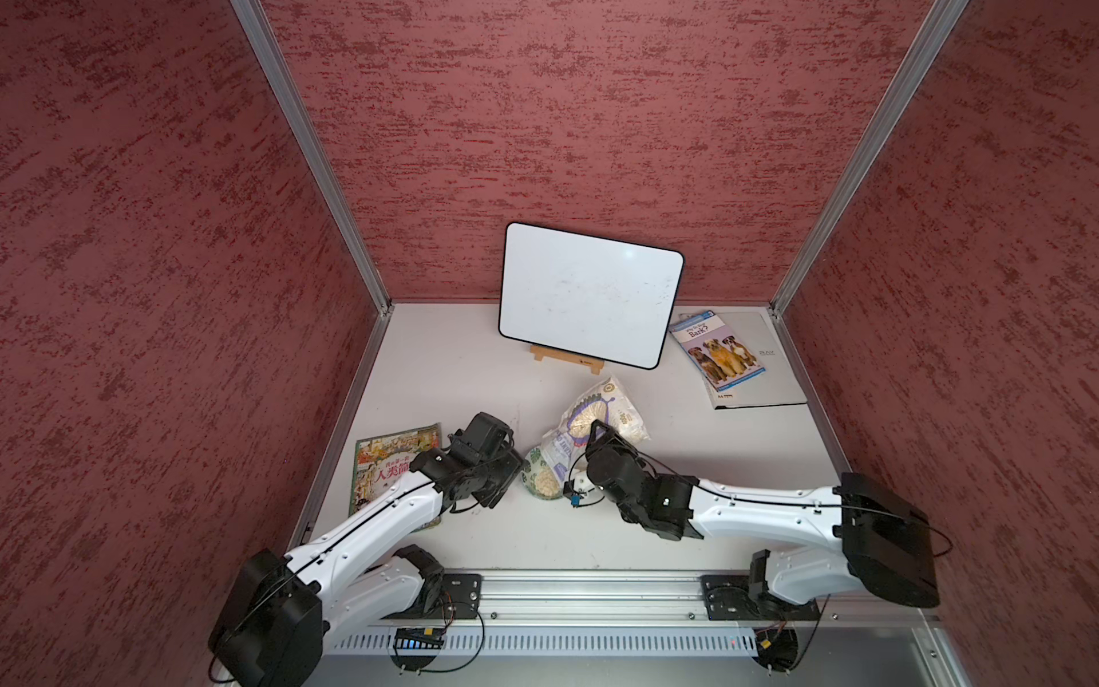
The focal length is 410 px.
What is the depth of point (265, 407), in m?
0.780
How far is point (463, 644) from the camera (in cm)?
71.0
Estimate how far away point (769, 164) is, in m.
0.943
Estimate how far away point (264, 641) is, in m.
0.414
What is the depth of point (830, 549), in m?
0.456
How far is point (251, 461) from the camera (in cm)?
74.6
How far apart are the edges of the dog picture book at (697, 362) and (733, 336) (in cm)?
13.4
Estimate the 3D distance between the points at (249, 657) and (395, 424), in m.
0.594
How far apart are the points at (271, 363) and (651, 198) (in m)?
0.891
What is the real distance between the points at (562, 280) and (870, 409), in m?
0.737
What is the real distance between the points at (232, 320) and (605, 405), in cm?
66.4
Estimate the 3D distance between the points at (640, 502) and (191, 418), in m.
0.682
